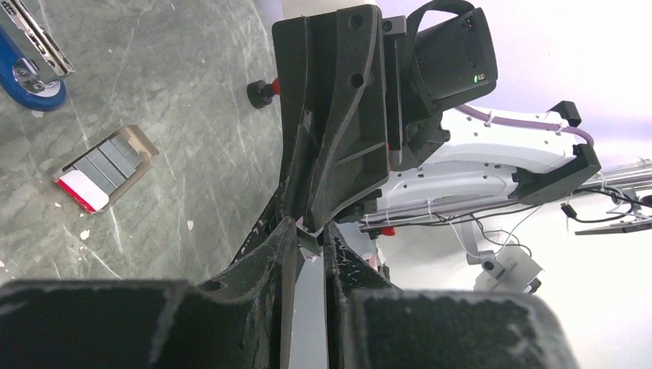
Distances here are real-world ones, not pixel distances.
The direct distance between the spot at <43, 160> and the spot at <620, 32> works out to 32.4 inches.
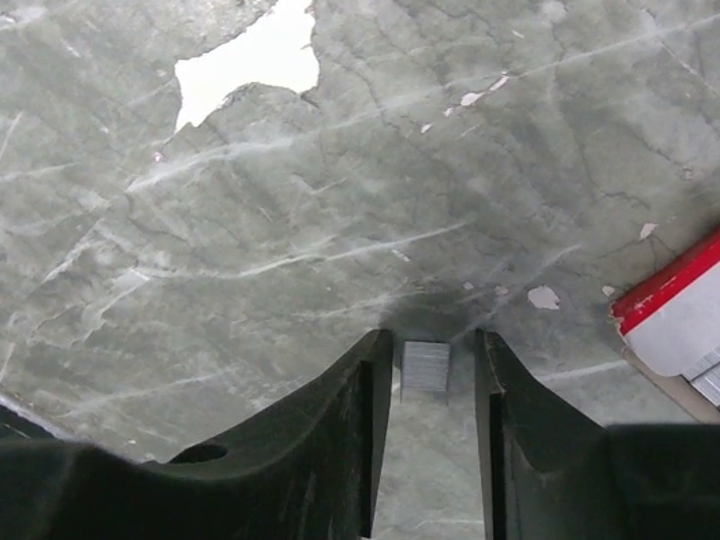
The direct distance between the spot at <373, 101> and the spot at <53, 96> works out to 2.6 inches.
